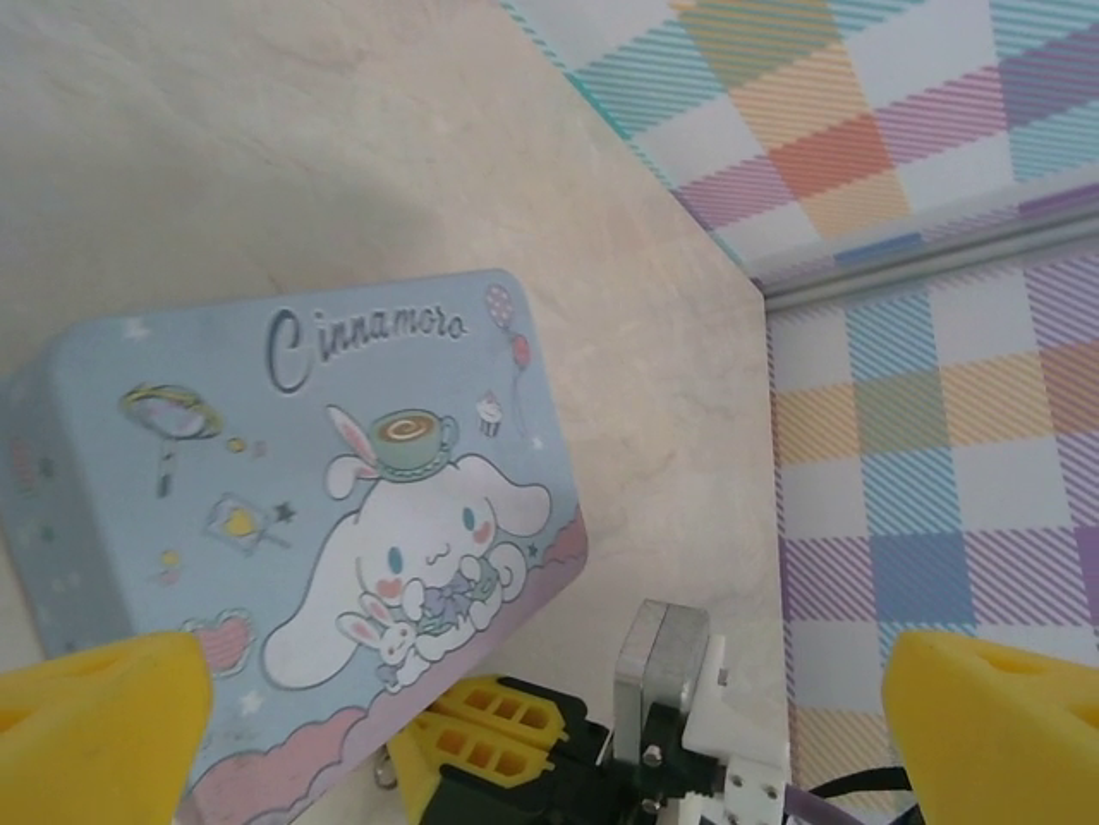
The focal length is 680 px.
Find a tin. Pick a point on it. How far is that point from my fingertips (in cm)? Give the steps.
Where the fingertips would meet: pixel (545, 669), depth ≈ 9.3 cm
Tin: pixel (292, 499), depth ≈ 17.7 cm
Ahead = object depth - fingertip depth = 17.7 - 9.3 = 8.4 cm
Right of the fingertips ≈ -6.6 cm
Down from the fingertips ≈ -1.3 cm
Total distance = √(ahead² + right² + down²) = √(8.4² + (-6.6)² + (-1.3)²) = 10.8 cm
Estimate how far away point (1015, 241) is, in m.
0.683
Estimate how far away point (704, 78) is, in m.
0.518
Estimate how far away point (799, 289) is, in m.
0.804
